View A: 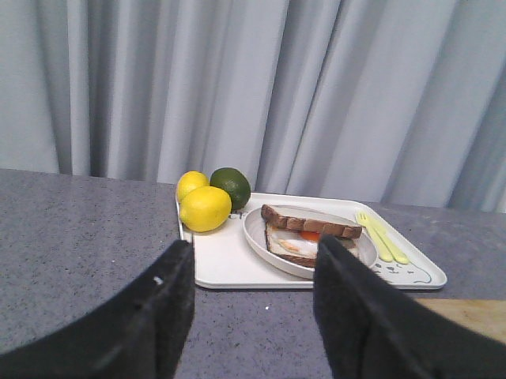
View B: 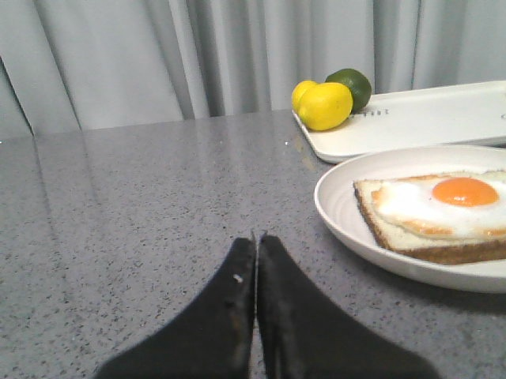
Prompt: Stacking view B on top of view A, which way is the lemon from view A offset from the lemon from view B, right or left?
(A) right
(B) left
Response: (B) left

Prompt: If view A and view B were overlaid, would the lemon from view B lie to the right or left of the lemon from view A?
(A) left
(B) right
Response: (B) right

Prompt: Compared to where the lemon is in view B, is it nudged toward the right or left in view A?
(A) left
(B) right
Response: (A) left

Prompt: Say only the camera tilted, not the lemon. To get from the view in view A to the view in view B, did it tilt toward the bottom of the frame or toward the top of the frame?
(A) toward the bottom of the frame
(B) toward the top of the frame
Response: (A) toward the bottom of the frame

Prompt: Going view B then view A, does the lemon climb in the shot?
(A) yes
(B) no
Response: (B) no

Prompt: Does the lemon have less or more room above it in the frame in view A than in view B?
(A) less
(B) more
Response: (B) more

